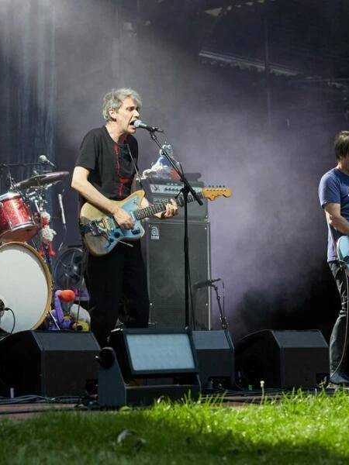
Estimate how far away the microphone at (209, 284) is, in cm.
1015.6
